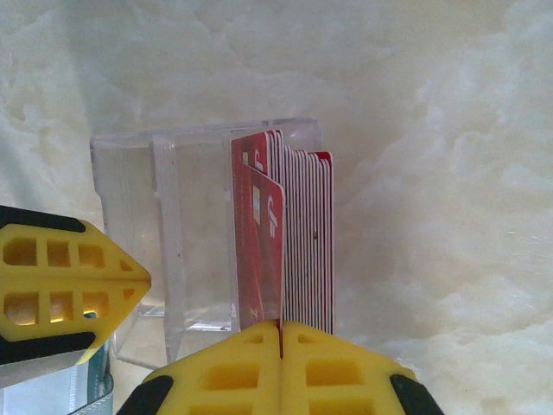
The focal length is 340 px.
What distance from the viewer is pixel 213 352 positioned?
0.240ft

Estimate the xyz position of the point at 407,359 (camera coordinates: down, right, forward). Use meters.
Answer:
(0.076, 0.068, 0.174)

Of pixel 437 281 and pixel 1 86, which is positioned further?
pixel 1 86

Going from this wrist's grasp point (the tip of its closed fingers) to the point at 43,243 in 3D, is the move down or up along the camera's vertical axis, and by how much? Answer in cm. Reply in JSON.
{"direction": "up", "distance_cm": 2.4}

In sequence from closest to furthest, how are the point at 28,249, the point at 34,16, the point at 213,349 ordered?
the point at 213,349
the point at 28,249
the point at 34,16

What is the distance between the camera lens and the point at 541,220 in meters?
0.15

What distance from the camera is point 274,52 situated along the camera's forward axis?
166 millimetres

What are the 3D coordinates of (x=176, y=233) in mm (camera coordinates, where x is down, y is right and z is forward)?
(13, -56, 192)

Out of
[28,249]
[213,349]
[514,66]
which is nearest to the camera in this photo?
[213,349]

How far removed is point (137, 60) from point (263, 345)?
17.0 centimetres

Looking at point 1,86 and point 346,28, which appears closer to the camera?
point 346,28

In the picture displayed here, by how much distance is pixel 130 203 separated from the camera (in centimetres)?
19.6

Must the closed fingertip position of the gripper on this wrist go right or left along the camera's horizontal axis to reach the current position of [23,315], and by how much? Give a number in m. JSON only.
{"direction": "left", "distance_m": 0.085}

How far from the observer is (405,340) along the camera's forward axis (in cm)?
17.3

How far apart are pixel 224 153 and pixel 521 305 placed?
0.16m

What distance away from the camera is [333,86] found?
0.16 m

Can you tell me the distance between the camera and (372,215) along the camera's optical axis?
168 mm

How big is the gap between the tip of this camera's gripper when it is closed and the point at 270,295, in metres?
0.01

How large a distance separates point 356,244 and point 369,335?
49mm

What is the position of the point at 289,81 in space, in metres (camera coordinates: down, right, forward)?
(-0.064, 0.006, 0.167)

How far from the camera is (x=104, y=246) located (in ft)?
0.46

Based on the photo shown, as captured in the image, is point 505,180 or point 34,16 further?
point 34,16

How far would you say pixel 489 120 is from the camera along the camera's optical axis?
0.15 meters

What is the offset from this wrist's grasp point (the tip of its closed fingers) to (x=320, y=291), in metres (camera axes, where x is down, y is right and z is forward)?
(-0.011, 0.012, 0.008)

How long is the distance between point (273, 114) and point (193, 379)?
0.14 meters

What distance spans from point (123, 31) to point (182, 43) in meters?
0.04

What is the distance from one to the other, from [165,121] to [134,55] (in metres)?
0.04
